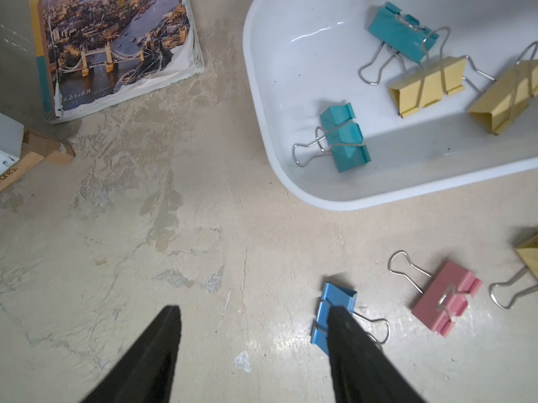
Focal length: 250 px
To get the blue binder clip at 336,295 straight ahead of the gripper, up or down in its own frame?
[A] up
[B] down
B
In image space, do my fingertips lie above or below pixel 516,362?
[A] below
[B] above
B
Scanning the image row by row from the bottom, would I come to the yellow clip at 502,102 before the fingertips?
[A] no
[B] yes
A
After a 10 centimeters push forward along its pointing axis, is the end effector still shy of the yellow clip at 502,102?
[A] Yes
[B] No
A
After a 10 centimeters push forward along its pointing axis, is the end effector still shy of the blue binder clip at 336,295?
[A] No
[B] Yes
A
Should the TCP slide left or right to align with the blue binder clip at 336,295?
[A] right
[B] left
A
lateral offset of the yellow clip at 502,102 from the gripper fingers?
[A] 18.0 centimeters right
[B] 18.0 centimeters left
A
